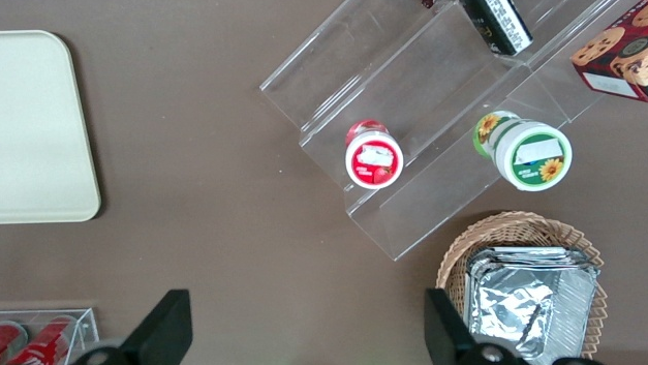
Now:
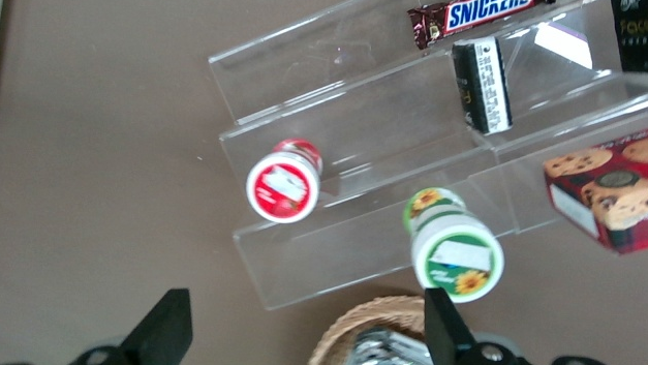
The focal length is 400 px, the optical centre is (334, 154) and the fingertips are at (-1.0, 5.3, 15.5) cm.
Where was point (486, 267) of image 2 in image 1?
[559, 153]
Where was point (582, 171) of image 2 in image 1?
[605, 51]
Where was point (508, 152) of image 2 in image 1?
[539, 61]
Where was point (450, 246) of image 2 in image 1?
[525, 148]
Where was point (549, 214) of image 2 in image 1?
[590, 97]
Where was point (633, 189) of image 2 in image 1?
out of view
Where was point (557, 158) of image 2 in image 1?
[580, 50]
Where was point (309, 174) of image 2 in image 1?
[390, 141]
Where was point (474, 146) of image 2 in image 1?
[508, 68]
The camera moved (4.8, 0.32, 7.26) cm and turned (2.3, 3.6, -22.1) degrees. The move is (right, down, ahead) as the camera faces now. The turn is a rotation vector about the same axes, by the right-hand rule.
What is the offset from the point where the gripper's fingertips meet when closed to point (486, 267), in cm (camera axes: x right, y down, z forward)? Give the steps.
Match in image 1: (559, 153)
Lens distortion: small, but there's too little parallax to triangulate reliably
Depth by eye: about 25.2 cm
Right of the camera = (x - centre x) * depth / focal length = (486 - 334) * 25.2 / 400 = 9.6 cm
Down from the camera = (y - centre y) * depth / focal length = (267 - 154) * 25.2 / 400 = 7.1 cm
Offset = (right, down, depth) - fingertips = (9.6, 7.1, 25.2) - (-1.0, 5.3, 15.5) = (10.6, 1.8, 9.7) cm
Is that point where the fingertips would close? no
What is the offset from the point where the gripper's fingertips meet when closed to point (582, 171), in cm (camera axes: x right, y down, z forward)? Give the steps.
Match in image 1: (605, 51)
Lens distortion: small
With the camera's turn undone = (605, 51) rotated by (-2.3, -3.6, 22.1) degrees = (584, 171)
Disparity in x = 584 - 582 = 2 px, too small to triangulate
Depth by eye: about 28.1 cm
Right of the camera: about 17.6 cm
Down from the camera: about 1.2 cm
Offset = (right, down, depth) - fingertips = (17.6, 1.2, 28.1) - (-1.0, 5.3, 15.5) = (18.6, -4.1, 12.6) cm
Is that point where the fingertips would close? no
